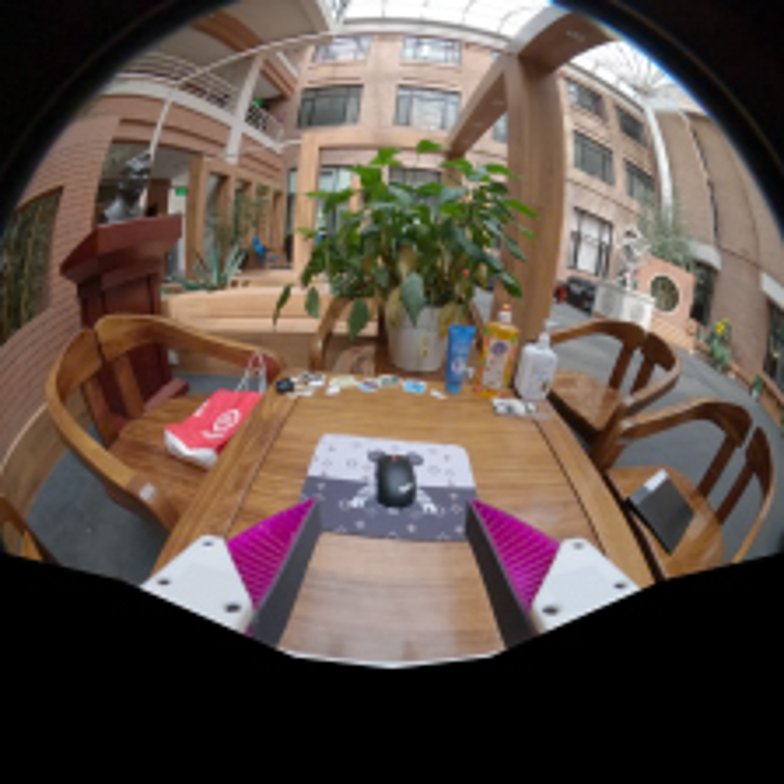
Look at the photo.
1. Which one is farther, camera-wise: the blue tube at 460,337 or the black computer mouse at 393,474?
The blue tube.
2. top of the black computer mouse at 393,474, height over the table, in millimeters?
29 mm.
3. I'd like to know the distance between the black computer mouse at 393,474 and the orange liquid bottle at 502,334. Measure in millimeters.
407 mm.
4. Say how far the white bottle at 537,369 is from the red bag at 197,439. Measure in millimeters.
860 mm.
